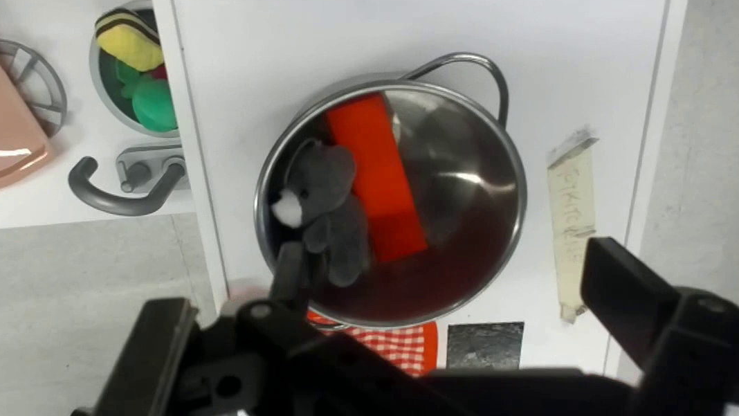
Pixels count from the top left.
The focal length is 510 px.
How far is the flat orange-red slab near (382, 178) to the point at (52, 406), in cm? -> 157.5
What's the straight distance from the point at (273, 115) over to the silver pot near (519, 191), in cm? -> 12.8
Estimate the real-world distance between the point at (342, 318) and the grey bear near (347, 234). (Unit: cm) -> 4.0
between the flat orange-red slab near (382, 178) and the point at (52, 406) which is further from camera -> point at (52, 406)
